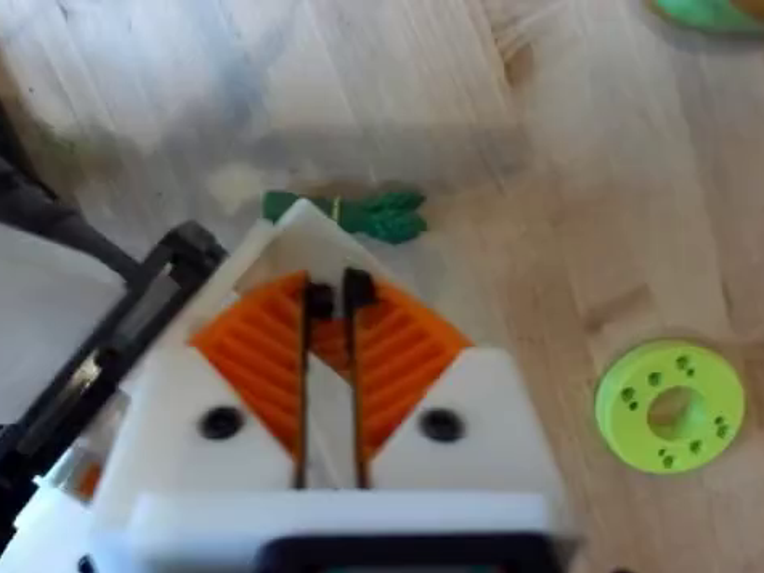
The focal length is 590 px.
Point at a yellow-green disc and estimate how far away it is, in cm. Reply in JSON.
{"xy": [670, 390], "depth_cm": 38.7}
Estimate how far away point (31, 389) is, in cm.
18.7
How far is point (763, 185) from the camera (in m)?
0.374
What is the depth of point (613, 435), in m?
0.379
